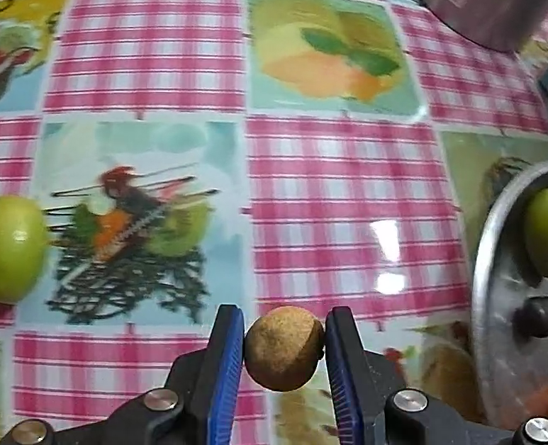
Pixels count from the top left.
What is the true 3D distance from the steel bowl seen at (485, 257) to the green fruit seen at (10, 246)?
~226 millimetres
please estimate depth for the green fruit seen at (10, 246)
~166 millimetres
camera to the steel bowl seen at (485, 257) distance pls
~203 millimetres
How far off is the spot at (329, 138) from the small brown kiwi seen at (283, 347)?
~166 millimetres
